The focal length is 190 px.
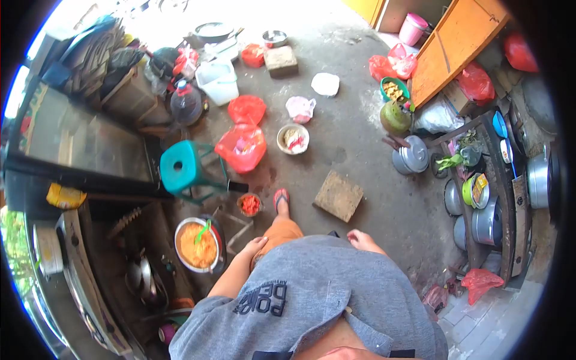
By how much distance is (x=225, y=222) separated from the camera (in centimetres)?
118.6

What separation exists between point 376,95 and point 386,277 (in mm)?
1637

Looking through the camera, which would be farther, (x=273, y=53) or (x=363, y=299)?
(x=273, y=53)

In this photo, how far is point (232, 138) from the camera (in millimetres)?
1145

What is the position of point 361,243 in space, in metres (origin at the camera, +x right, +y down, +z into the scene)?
(0.242, 0.179, 0.498)

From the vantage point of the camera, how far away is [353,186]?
45.49 inches

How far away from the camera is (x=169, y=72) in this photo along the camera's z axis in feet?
3.797

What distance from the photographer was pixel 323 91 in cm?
139.4

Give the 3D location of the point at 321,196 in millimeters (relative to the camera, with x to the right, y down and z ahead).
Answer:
(261, 78, 1154)

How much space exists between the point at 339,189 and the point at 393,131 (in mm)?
656

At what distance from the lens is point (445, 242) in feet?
3.877

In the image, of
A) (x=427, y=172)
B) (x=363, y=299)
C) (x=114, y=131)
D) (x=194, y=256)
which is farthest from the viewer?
(x=427, y=172)

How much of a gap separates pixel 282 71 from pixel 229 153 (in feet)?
3.063

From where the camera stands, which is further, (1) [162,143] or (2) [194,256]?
(1) [162,143]

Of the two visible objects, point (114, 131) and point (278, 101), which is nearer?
point (114, 131)

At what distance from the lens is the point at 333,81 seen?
53.39 inches

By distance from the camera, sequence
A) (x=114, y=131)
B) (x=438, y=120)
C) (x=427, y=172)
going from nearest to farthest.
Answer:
(x=114, y=131), (x=438, y=120), (x=427, y=172)

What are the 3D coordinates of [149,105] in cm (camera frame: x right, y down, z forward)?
(-107.1, -63.9, 111.9)

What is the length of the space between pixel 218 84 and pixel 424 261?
2.290 metres

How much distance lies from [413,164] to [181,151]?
151.9 cm

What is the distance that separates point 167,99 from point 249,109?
0.858 m

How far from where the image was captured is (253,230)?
1.260 meters

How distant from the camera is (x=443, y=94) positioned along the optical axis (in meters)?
0.840
